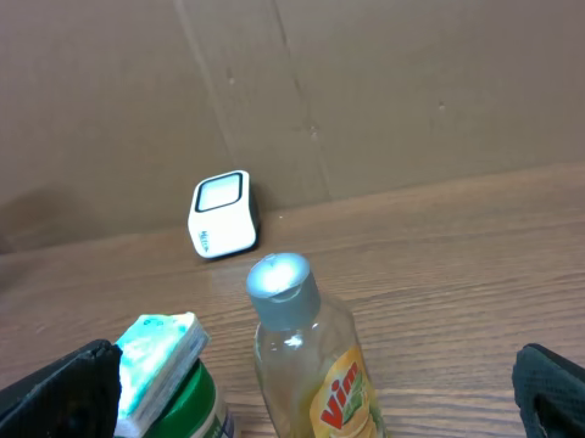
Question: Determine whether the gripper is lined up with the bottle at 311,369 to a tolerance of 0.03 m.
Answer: no

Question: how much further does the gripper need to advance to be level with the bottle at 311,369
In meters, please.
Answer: about 0.067 m

